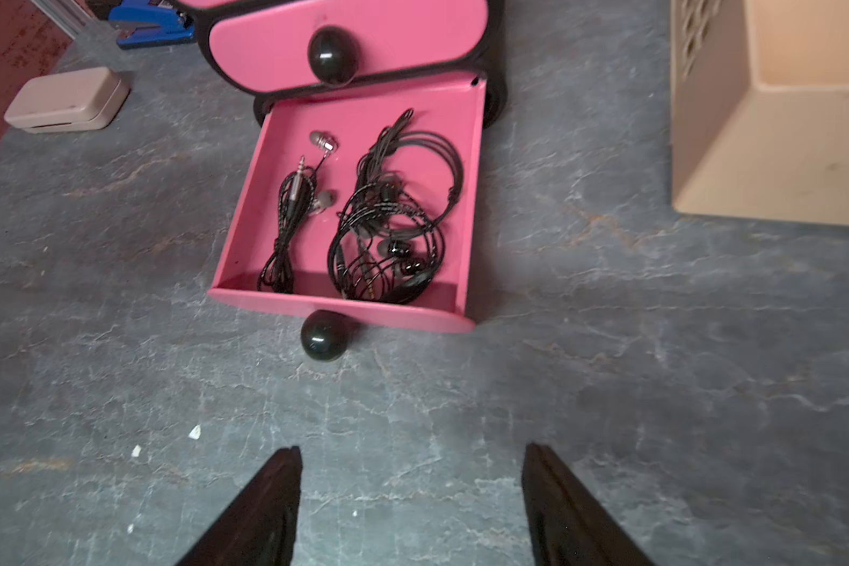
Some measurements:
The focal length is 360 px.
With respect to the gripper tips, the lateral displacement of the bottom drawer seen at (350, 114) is 5.0 centimetres to the left.
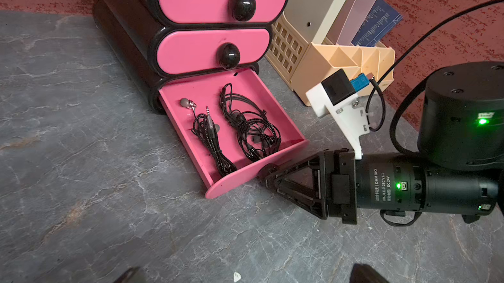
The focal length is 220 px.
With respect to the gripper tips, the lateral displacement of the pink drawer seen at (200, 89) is 7.7 centimetres to the left.
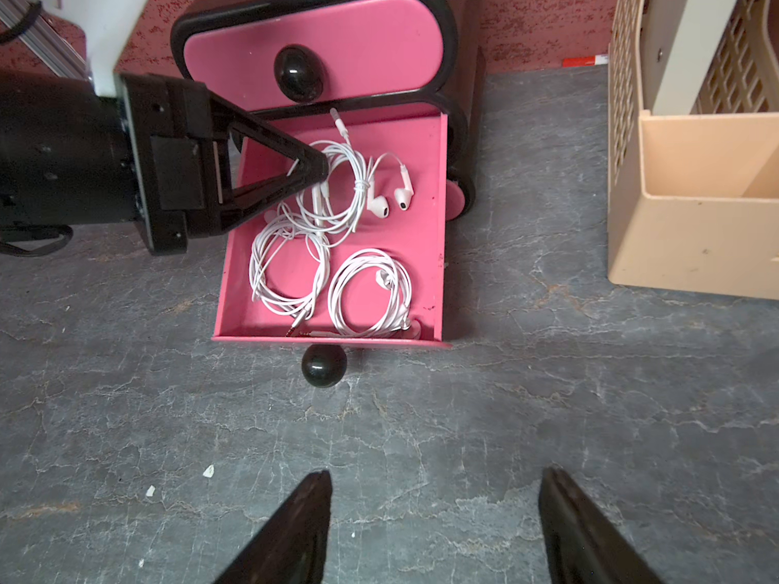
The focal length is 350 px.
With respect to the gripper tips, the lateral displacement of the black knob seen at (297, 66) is 8.2 centimetres to the left.
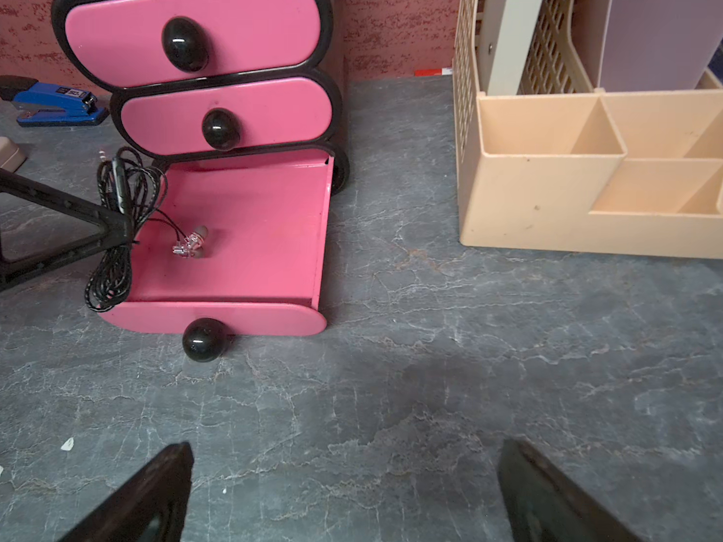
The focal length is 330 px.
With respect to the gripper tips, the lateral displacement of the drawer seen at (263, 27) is 5.4 centimetres to the left.
